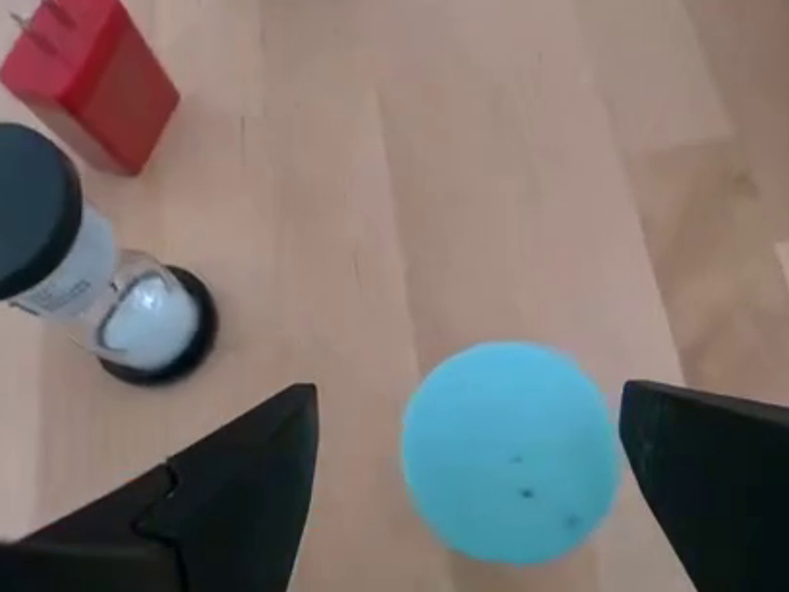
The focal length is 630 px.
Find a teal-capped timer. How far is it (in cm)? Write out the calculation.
Position in the image: (513, 459)
Edge pixels: (512, 343), (512, 562)
Apparent size = 562 − 343 = 219 px
Real size ≈ 4.3 cm
Depth = focal length × real size ÷ apparent size = 630 × 4.3 ÷ 219 = 12.4 cm
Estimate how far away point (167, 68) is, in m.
0.28
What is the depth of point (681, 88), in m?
0.26
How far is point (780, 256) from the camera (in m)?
0.24
